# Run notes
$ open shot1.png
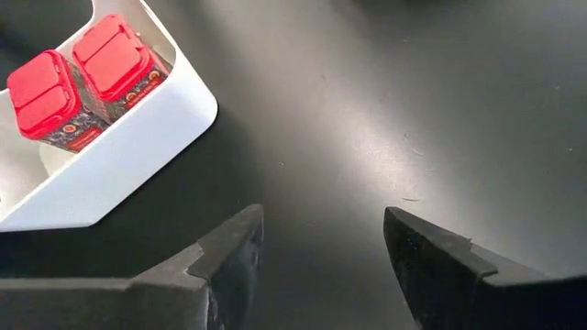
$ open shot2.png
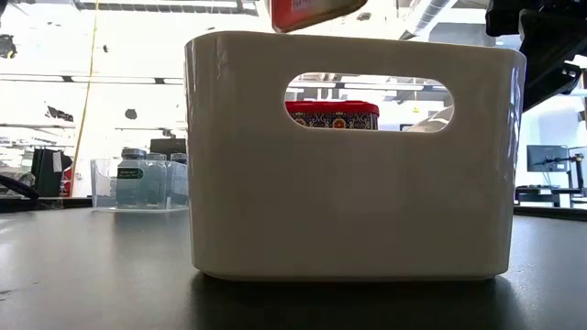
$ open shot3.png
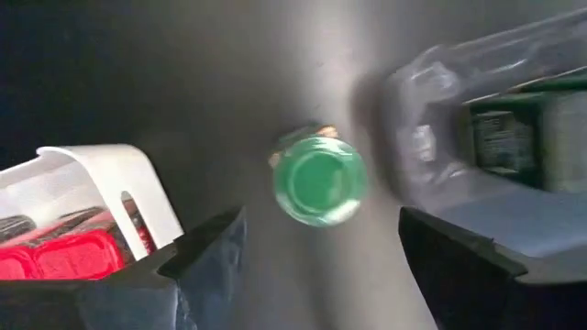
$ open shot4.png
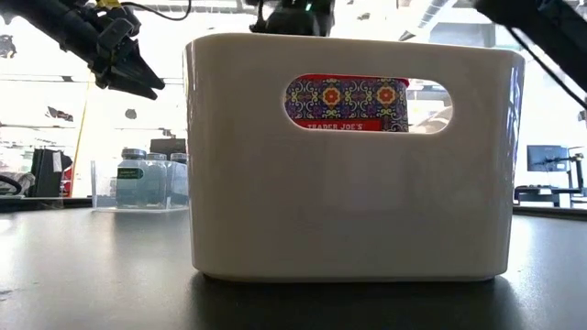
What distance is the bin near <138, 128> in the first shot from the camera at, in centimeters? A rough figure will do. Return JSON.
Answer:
{"estimate_cm": 21}
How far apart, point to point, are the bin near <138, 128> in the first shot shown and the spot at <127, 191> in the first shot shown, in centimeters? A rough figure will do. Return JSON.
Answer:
{"estimate_cm": 8}
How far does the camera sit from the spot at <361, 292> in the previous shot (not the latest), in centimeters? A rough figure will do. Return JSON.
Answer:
{"estimate_cm": 27}
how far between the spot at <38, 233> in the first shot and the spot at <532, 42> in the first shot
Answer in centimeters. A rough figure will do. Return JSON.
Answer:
{"estimate_cm": 48}
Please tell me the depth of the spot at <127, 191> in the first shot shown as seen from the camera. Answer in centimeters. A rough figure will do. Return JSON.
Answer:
{"estimate_cm": 26}
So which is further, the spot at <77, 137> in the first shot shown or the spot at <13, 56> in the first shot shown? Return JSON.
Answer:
{"estimate": "spot at <13, 56> in the first shot shown"}
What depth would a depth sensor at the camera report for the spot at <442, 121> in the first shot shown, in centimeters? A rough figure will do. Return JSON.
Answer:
{"estimate_cm": 24}
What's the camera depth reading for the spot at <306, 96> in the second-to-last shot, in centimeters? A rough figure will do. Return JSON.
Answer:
{"estimate_cm": 24}
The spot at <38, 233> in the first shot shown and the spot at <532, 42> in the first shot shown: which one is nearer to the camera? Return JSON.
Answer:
{"estimate": "spot at <532, 42> in the first shot shown"}
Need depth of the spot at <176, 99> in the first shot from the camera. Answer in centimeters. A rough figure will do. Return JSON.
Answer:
{"estimate_cm": 22}
